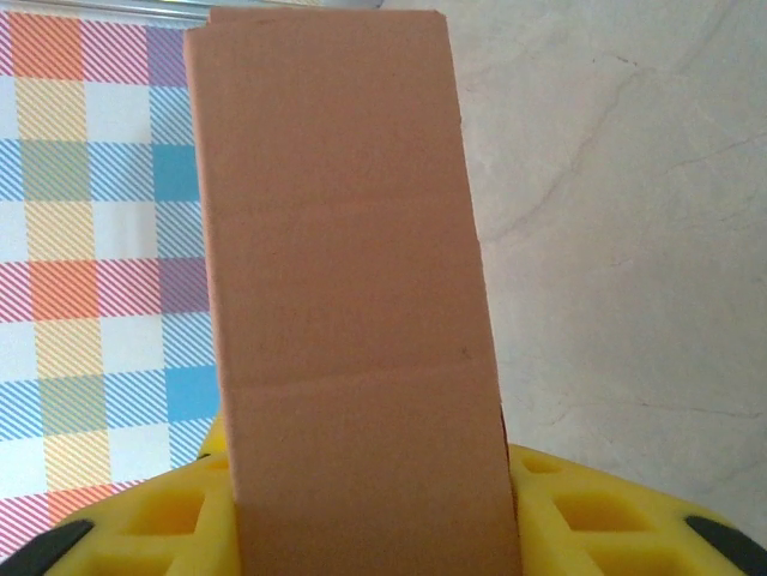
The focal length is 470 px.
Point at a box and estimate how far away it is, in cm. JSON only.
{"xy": [342, 264], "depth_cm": 7.0}
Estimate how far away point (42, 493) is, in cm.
69.8
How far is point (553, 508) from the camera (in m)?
0.07
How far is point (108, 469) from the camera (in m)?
0.72
